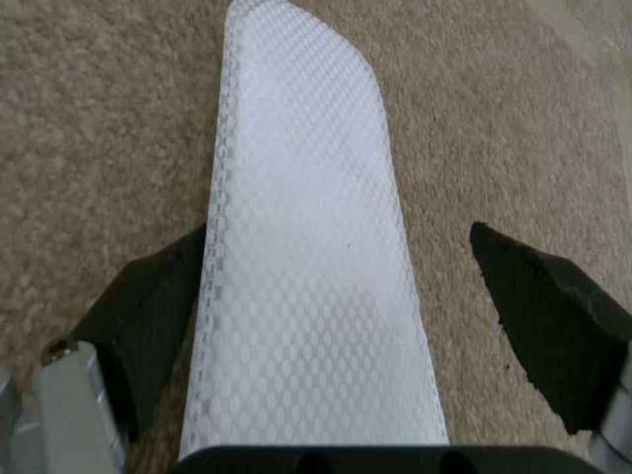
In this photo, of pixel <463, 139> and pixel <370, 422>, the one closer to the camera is pixel <370, 422>.
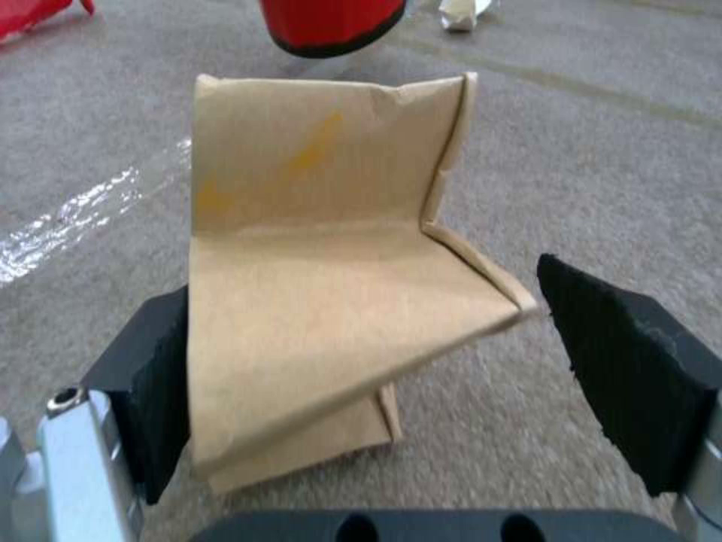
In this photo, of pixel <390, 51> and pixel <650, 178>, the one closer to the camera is pixel <650, 178>.
